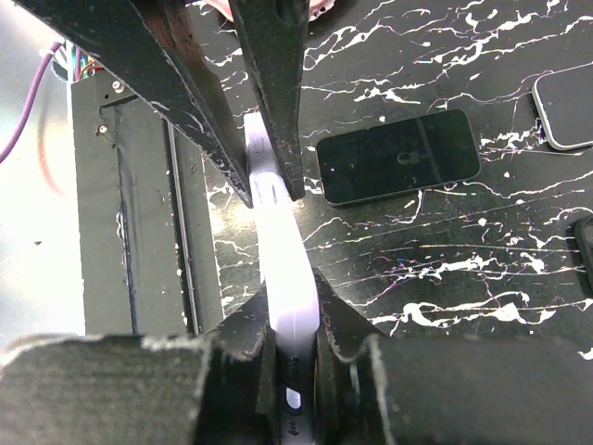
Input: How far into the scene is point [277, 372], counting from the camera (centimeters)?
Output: 9.0 cm.
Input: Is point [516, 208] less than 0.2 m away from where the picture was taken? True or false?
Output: False.
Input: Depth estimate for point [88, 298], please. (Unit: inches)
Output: 15.5 in.
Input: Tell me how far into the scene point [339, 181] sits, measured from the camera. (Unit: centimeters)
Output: 34.9 cm.
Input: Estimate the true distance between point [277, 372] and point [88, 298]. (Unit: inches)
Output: 15.0 in.
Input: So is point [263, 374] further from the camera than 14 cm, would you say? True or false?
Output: False.
